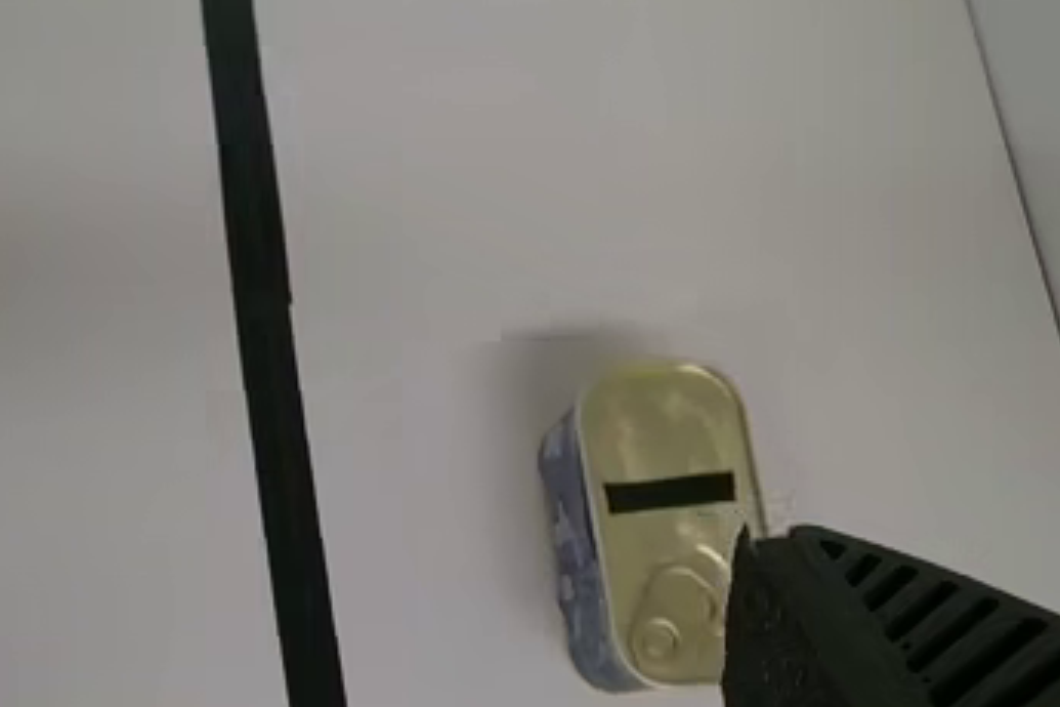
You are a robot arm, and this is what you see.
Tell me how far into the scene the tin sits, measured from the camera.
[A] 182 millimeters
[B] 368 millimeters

B

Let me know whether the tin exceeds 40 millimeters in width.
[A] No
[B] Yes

B

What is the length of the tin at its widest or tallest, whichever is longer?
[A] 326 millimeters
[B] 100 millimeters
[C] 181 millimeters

B

